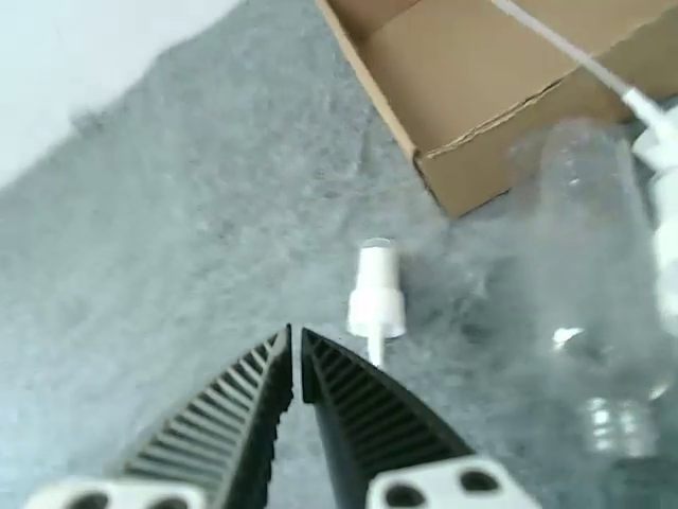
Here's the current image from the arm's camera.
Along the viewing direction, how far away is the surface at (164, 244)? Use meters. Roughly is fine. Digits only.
0.29
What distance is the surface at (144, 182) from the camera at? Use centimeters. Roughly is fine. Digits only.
33
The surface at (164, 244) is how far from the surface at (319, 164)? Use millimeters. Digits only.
109
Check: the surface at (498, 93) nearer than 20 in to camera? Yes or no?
Yes
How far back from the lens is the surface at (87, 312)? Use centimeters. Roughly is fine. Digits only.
30
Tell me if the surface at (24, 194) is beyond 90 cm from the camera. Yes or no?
No
